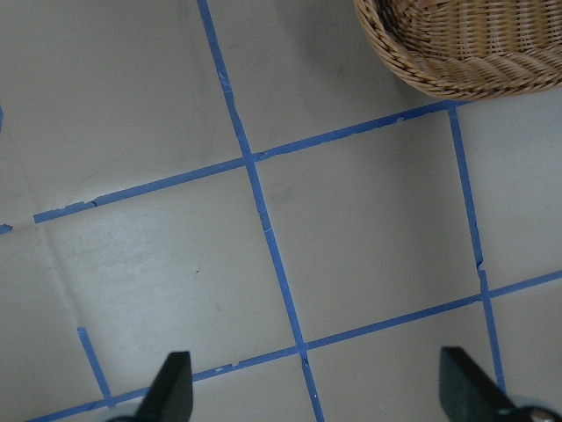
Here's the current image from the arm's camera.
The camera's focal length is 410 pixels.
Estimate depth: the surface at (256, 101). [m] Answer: 0.445 m
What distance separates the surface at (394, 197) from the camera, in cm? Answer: 47.3 cm
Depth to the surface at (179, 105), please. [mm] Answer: 441 mm
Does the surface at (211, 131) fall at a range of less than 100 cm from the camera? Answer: yes
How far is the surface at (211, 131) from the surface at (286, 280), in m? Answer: 0.192 m
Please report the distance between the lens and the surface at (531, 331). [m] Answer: 0.517 m
